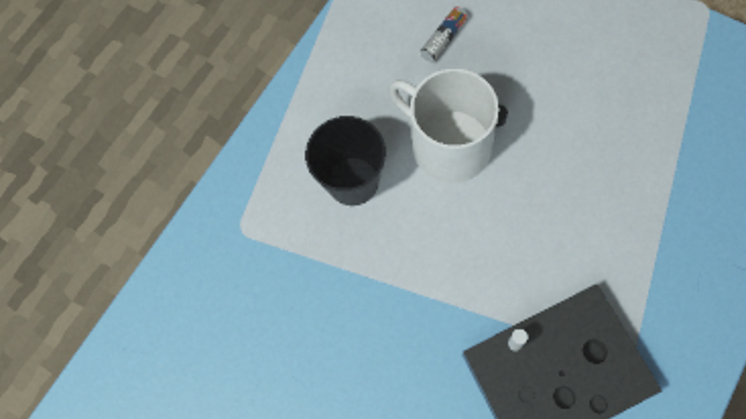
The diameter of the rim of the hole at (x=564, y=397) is 2 cm.
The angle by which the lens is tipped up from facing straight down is 18°.
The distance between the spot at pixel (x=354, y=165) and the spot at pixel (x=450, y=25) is 20 cm.
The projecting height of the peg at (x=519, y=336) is 4 cm.
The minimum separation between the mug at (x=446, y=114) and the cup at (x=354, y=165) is 3 cm.
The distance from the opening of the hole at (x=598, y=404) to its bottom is 1 cm.
